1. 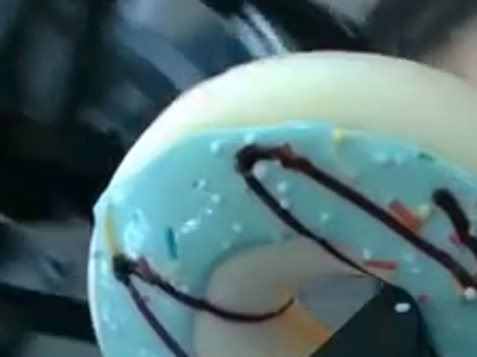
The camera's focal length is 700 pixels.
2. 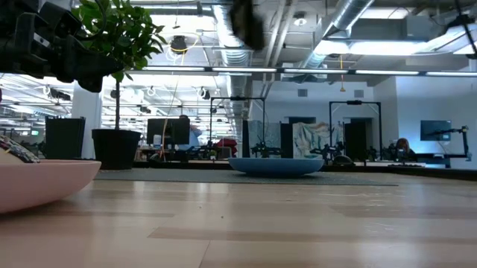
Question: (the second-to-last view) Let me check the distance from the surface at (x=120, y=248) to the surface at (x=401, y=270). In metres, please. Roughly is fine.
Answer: Approximately 0.04 m.

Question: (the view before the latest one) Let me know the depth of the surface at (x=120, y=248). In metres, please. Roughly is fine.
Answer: Approximately 0.10 m.

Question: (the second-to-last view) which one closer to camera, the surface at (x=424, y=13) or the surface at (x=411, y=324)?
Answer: The surface at (x=411, y=324).

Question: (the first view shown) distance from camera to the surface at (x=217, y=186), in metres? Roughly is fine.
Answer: Approximately 0.09 m.

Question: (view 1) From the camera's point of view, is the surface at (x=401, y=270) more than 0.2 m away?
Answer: No.

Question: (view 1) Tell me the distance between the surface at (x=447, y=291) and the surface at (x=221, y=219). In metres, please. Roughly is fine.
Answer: Approximately 0.03 m.

